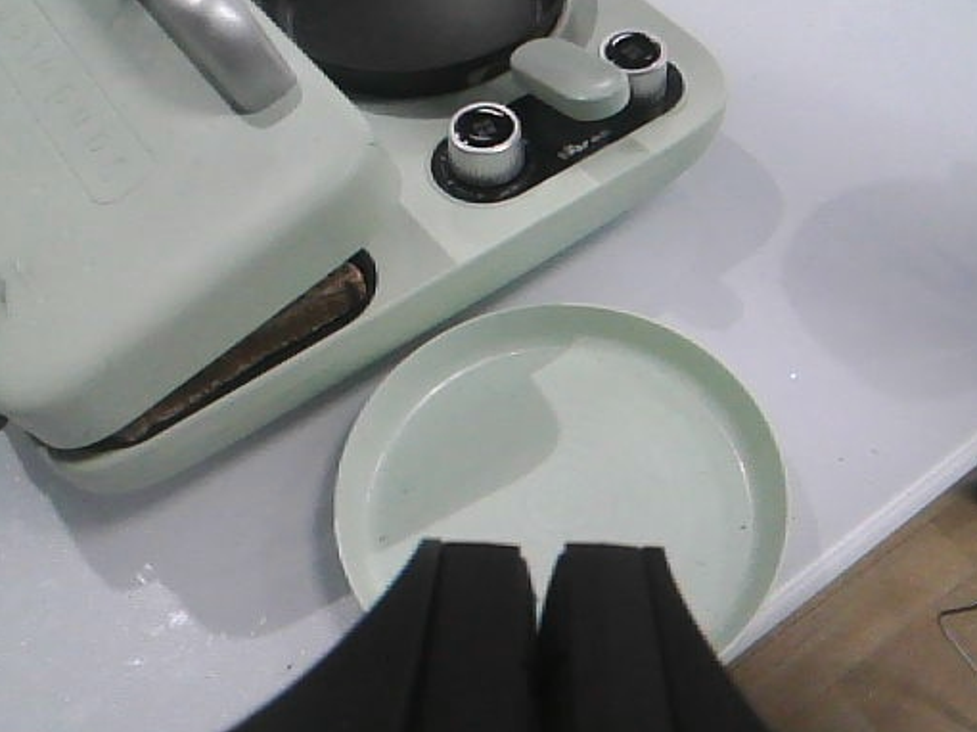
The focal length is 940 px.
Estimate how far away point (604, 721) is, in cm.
8.1
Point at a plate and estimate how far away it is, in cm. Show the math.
Location: (539, 430)
Opposite edges: (346, 441), (784, 493)
Span in pixels = √((784 - 346)² + (493 - 441)²) = 441 px
Real span ≈ 18.2 cm
Distance from the camera = focal length · real span / span in pixels = 940 · 18.2 / 441 = 38.8 cm
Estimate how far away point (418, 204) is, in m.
0.411
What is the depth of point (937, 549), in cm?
122.9
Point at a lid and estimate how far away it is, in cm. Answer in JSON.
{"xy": [123, 221], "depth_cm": 33.2}
